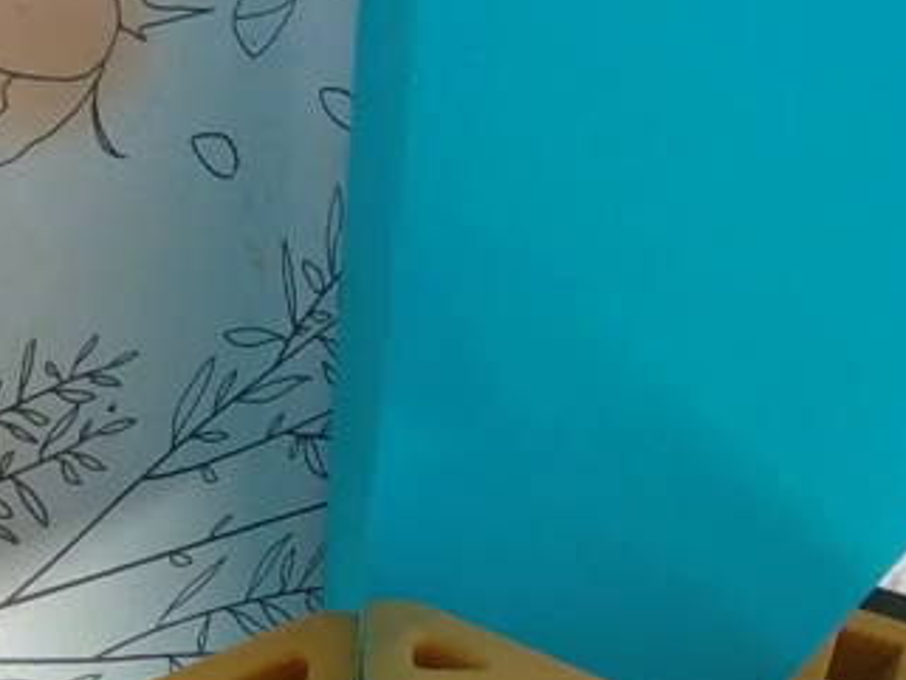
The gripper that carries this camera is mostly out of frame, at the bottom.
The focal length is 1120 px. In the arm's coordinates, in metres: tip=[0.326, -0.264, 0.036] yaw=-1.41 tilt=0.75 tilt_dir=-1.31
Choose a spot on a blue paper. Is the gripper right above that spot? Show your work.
Blue paper: at (786, 122)
Where the gripper would land: (179, 527)
Gap right in the picture ~ 0.041 m
Gap up in the picture ~ 0.041 m
Picture right, in the arm's axes = (cos(yaw), sin(yaw)) = (cos(-1.41), sin(-1.41)) = (0.160, -0.987)
Picture up, in the arm's axes = (-sin(yaw), cos(yaw)) = (0.987, 0.160)
Move = gap right * picture right + gap up * picture up = 0.041 * (0.160, -0.987) + 0.041 * (0.987, 0.160) = (0.047, -0.034) m
New position = tip + move = (0.326, -0.264) + (0.047, -0.034) = (0.373, -0.298) m
Length of the move = sqrt(0.047**2 + (-0.034)**2) = 0.058 m
Lined up (within 0.02 m)? 0.058 >= 0.02, so no
